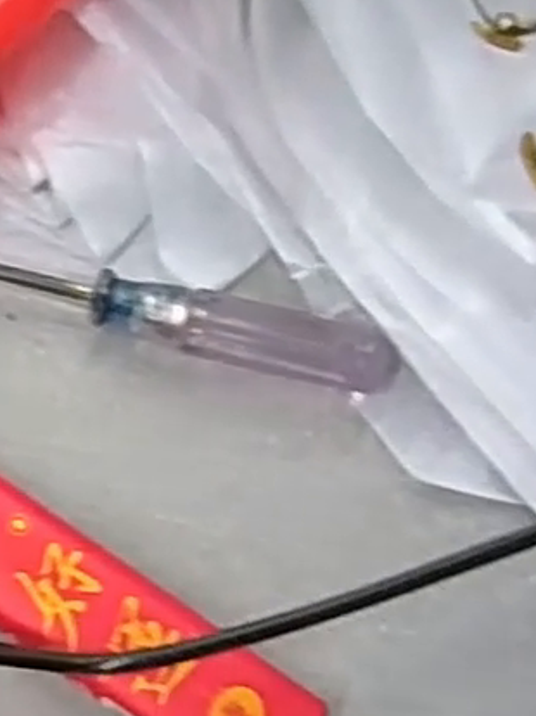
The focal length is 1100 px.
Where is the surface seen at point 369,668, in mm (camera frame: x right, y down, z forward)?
(16, 49, 178)

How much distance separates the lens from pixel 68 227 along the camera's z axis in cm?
19.4

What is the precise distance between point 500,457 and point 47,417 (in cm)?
7.7

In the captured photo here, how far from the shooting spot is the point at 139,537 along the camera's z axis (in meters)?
0.18

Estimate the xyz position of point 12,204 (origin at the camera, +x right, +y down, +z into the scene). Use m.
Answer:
(-0.046, -0.027, 0.193)

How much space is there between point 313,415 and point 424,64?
0.07 meters

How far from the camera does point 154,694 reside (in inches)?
6.41

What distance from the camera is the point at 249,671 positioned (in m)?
0.17

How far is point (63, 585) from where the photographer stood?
16.5 cm

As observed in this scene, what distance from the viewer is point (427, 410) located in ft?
0.64

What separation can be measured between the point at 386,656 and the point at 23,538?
6.1 cm

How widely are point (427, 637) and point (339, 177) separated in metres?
0.08

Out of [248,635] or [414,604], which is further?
[414,604]

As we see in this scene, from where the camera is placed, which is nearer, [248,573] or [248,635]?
[248,635]

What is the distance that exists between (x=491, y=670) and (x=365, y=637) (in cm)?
2.1

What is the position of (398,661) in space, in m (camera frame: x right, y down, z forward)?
(0.020, 0.048, 0.179)

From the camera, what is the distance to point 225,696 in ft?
0.54

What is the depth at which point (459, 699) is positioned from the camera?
178 mm

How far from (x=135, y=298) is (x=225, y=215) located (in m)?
0.03

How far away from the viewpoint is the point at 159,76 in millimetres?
189
